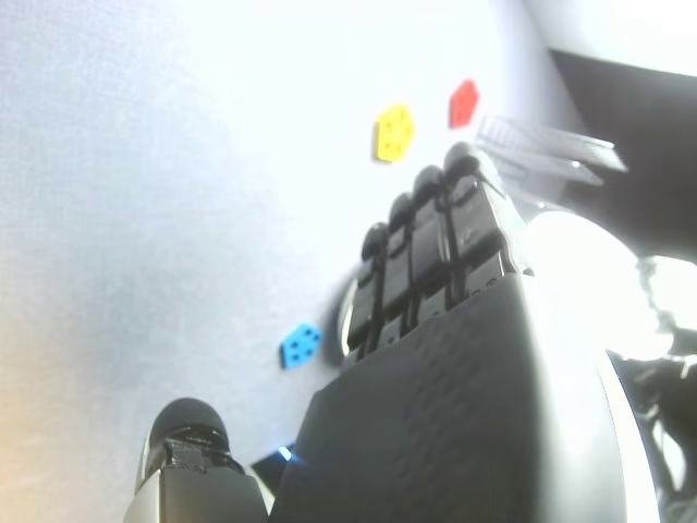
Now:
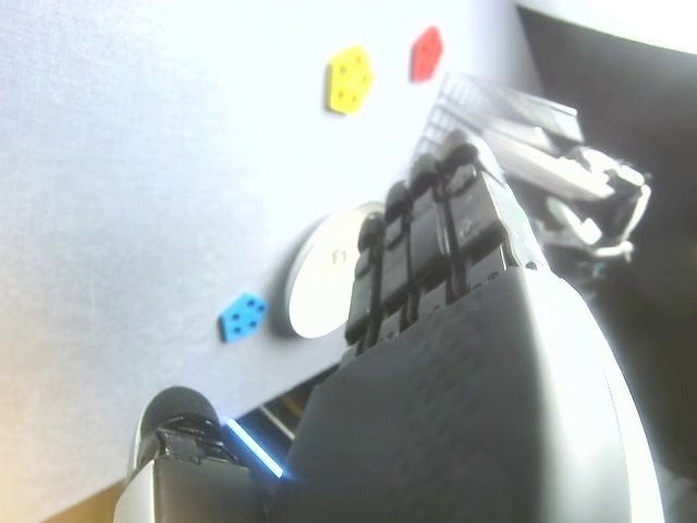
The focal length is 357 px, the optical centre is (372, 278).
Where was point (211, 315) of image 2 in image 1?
[274, 343]
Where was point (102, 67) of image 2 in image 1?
[200, 140]
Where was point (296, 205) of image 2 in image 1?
[348, 243]
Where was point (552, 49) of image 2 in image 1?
[588, 85]
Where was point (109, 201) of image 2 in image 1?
[200, 245]
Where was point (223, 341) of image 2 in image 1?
[283, 367]
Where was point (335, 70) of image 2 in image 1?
[382, 125]
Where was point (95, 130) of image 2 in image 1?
[192, 189]
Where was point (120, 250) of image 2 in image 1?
[205, 285]
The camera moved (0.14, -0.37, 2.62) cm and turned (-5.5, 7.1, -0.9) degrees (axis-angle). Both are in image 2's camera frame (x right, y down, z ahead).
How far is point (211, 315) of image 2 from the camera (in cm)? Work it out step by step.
In image 1: (274, 343)
Lens distortion: small
With the camera's turn undone = (274, 343) rotated by (5.5, -7.1, 0.9) degrees = (225, 308)
Parallax in x = 225 - 211 = 14 px
Pixels from centre = 225 - 372 = -147 px
Depth = (focal length × move right - pixels from centre × move ahead) / parallax = (357 × 0.14 - (-147) × 2.62) / 14 = (49.98 - (-385.14)) / 14 = 435.12 / 14 = 31.1 cm
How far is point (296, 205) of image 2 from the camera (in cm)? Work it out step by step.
In image 1: (348, 243)
Lens distortion: small
With the camera's turn undone = (348, 243) rotated by (5.5, -7.1, 0.9) degrees = (303, 206)
Parallax in x = 303 - 296 = 7 px, too small to triangulate
Depth by eye ≈ 33.2 cm
